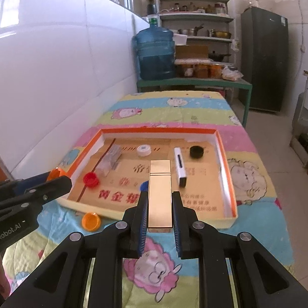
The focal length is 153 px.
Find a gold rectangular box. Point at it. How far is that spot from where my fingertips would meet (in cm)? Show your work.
Where the fingertips would meet: at (162, 198), depth ≈ 12.9 cm
Gold rectangular box: at (160, 196), depth ≈ 11.4 cm
Forward = object depth - fingertip depth = 11.4 - 12.9 = -1.5 cm
Right of the fingertips ≈ -0.2 cm
Down from the fingertips ≈ -0.5 cm
Distance = √(forward² + right² + down²) = √((-1.5)² + (-0.2)² + (-0.5)²) = 1.6 cm
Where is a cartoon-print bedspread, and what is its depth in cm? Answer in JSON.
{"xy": [189, 107], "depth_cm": 53.5}
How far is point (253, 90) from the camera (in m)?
1.585
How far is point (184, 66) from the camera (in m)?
0.925
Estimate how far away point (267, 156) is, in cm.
106.4
